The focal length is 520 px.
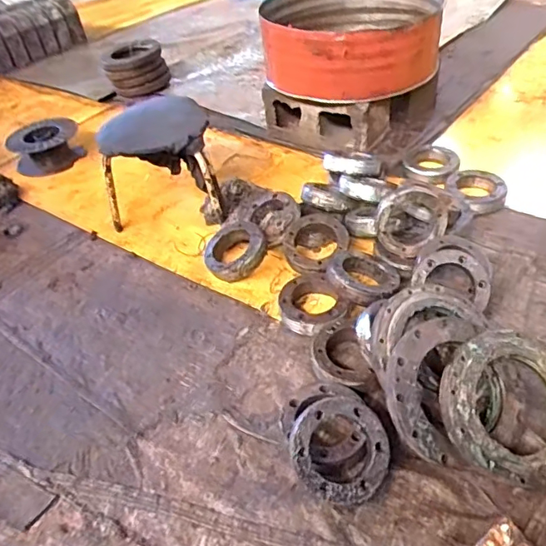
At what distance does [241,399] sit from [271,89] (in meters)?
0.895

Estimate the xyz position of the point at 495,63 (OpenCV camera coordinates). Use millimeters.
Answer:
(788, -741, 1828)

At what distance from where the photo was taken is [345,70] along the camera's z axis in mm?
1322

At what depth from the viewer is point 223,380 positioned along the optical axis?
3.480ft

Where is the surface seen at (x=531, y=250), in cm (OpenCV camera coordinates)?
(59.0, -5.0, 117.9)

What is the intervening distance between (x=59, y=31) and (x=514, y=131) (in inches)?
65.93

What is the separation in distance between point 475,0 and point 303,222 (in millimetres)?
1478

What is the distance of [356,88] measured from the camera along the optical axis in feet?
4.410

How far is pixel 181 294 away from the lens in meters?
1.254

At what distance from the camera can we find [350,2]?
1521 mm

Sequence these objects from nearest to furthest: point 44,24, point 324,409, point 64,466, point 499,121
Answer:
1. point 324,409
2. point 64,466
3. point 499,121
4. point 44,24

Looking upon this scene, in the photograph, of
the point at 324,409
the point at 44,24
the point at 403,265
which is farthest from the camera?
the point at 44,24

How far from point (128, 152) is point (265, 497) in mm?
822

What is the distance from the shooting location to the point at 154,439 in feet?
3.227

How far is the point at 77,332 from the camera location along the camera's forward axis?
124.5 centimetres

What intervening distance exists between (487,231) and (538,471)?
0.622m

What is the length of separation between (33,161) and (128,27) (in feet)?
3.305

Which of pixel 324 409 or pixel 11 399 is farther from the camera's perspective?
pixel 11 399

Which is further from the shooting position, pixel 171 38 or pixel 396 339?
pixel 171 38

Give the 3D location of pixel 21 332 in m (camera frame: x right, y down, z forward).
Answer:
(-0.635, 0.150, 1.303)

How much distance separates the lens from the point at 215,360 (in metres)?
1.105

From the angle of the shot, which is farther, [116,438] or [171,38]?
[171,38]

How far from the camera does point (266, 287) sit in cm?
122.9
